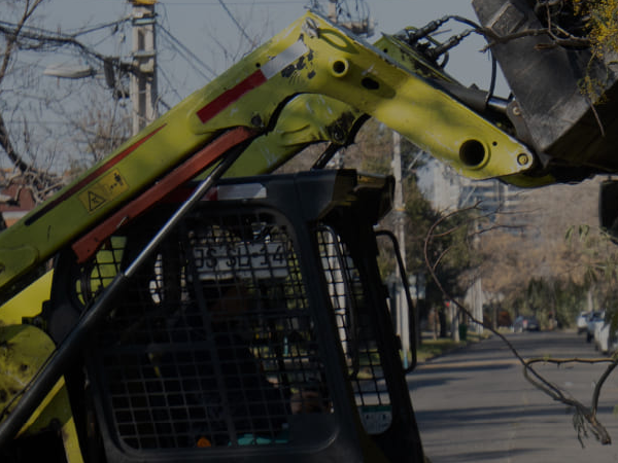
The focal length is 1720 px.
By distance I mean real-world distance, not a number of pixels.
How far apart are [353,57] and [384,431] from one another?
6.57 ft

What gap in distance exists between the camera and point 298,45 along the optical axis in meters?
8.07

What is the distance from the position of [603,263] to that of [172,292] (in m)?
2.51

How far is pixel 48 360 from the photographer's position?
26.7ft

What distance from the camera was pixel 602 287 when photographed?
10955mm

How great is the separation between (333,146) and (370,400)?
1.31 meters

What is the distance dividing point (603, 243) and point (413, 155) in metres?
51.0

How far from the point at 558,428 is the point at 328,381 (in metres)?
21.3

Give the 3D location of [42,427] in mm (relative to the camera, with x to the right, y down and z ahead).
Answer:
(-1248, 934, 8399)

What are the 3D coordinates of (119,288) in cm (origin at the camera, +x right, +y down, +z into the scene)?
(-86, 27, 817)

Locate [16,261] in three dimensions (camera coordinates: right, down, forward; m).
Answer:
(-1.35, 0.15, 8.38)

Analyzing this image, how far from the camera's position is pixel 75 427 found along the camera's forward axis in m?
8.30

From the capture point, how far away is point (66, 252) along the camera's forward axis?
838 cm

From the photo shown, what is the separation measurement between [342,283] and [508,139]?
54.7 inches

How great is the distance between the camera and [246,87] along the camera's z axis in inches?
321

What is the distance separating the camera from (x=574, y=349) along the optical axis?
59387 millimetres

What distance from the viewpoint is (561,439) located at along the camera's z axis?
86.1ft

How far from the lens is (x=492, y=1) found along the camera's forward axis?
24.4ft
